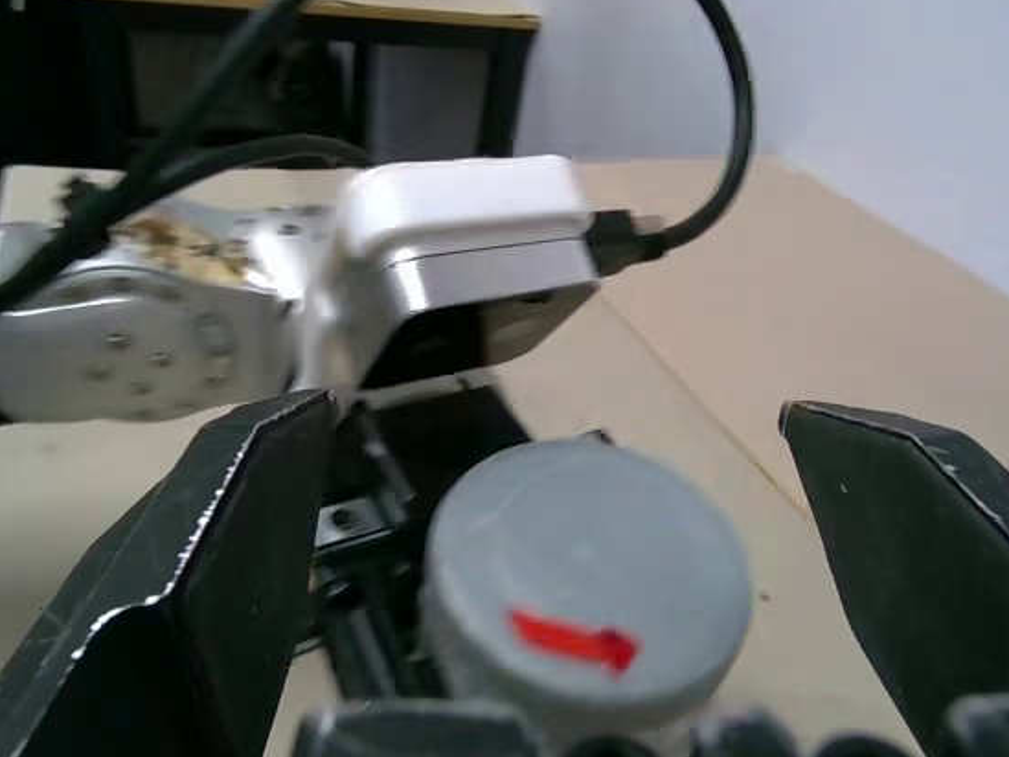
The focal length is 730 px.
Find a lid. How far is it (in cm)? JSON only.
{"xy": [587, 585], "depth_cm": 10.4}
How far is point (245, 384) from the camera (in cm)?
21.2
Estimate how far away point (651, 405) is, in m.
0.43
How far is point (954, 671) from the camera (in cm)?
6.9
